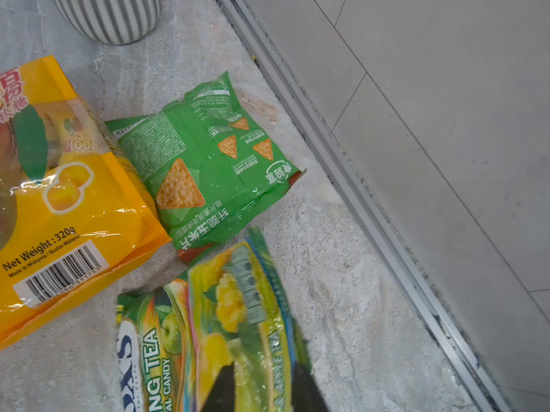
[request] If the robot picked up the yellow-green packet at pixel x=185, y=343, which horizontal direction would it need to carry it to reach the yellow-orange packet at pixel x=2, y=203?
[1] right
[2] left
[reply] 2
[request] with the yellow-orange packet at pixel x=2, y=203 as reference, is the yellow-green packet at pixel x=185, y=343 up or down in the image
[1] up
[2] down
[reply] 2
